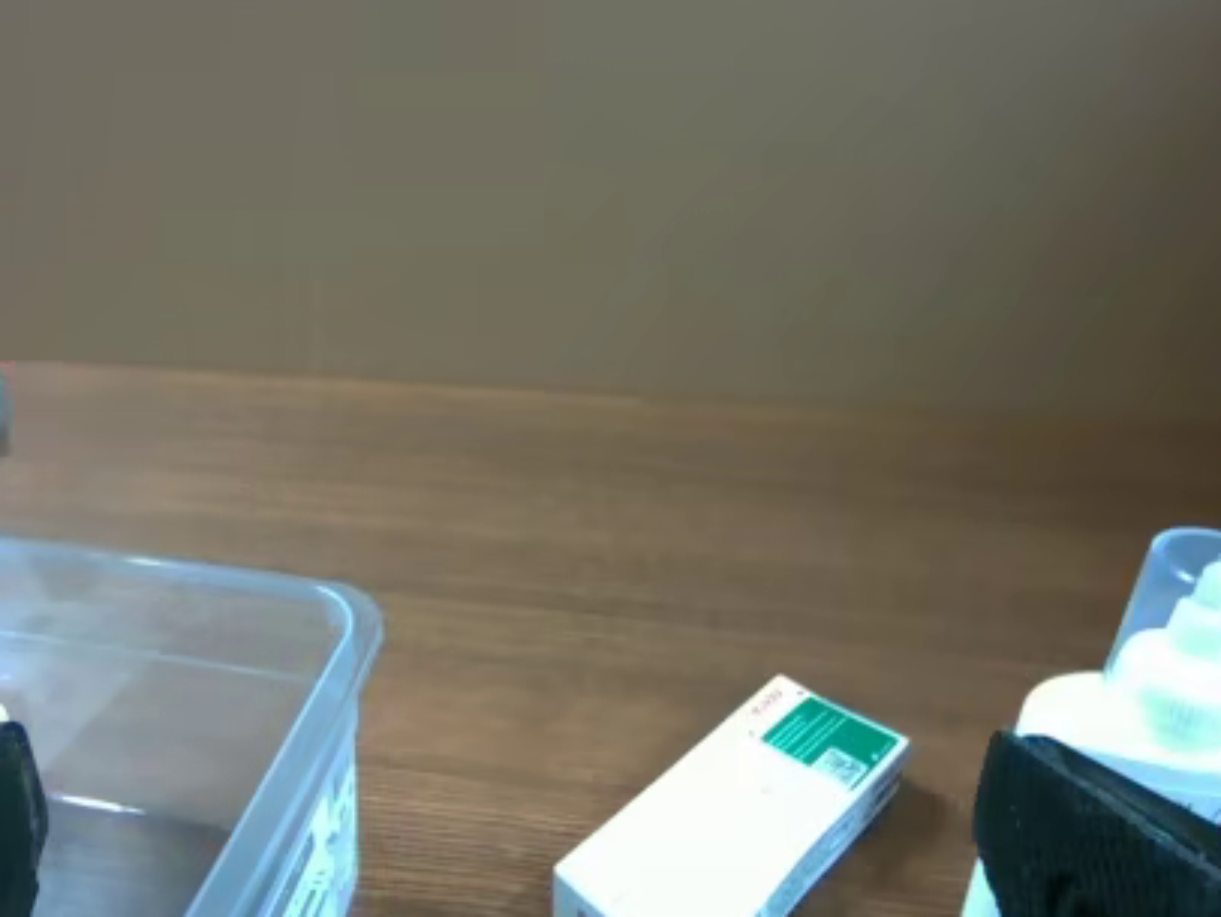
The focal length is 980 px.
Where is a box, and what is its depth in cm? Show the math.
Position in the image: (681, 885)
Endpoints: (674, 764), (793, 903)
Apparent size = sqrt((793 - 674)^2 + (903 - 764)^2) = 183 px
Physical size ≈ 5.2 cm
Depth = focal length * physical size / apparent size = 980 * 5.2 / 183 = 27.8 cm
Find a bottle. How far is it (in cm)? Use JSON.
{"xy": [1162, 717], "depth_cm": 22.2}
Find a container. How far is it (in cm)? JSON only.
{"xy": [172, 665], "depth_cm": 30.5}
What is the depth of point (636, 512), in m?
0.503
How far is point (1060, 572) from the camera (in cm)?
45.9
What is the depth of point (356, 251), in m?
0.619
